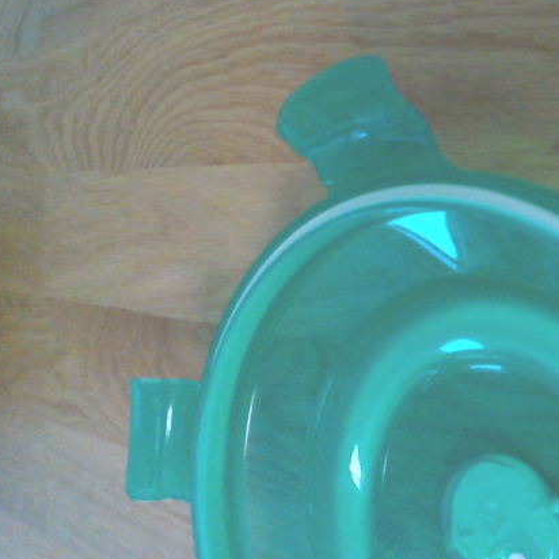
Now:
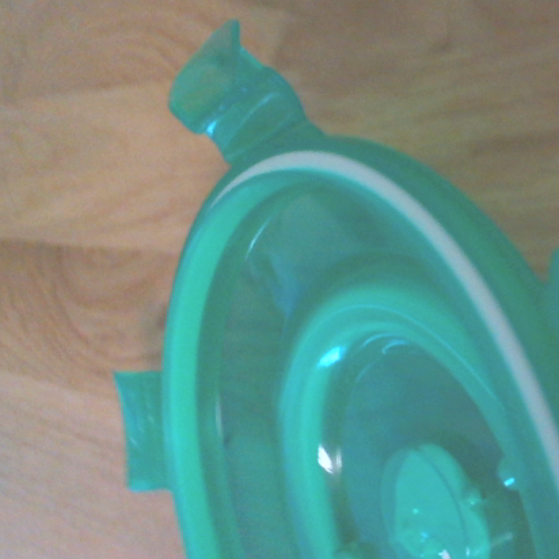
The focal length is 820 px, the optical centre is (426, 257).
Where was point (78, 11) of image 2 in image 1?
[191, 87]
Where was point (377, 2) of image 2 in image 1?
[495, 96]
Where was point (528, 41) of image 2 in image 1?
out of view
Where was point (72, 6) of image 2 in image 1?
[185, 81]
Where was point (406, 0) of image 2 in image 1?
[526, 96]
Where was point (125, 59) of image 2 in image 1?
[236, 136]
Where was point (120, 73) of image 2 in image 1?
[230, 150]
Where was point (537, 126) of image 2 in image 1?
out of view
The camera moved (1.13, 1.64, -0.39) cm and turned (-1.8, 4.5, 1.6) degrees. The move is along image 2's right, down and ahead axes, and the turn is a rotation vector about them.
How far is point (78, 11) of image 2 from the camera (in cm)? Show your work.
Same point in image 1: (191, 87)
Lens distortion: small
Without the rotation = (191, 87) rotated by (1.8, -4.5, -1.6) degrees = (112, 63)
Disparity in y = 63 - 11 = 52 px
Pixels from centre = 63 - 257 = -194 px
Depth = (focal length * move down - pixels from centre * move ahead) / disparity = (820 * 1.64 - (-194) * (-0.39)) / 52 = (1344.8 - 75.66) / 52 = 1269.14 / 52 = 24.4 cm
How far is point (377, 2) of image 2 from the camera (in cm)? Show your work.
Same point in image 1: (495, 96)
Lens distortion: small
Without the rotation = (495, 96) rotated by (1.8, -4.5, -1.6) degrees = (426, 69)
Disparity in y = 69 - 2 = 67 px
Pixels from centre = 69 - 257 = -188 px
Depth = (focal length * move down - pixels from centre * move ahead) / disparity = (820 * 1.64 - (-188) * (-0.39)) / 67 = (1344.8 - 73.32) / 67 = 1271.48 / 67 = 19.0 cm
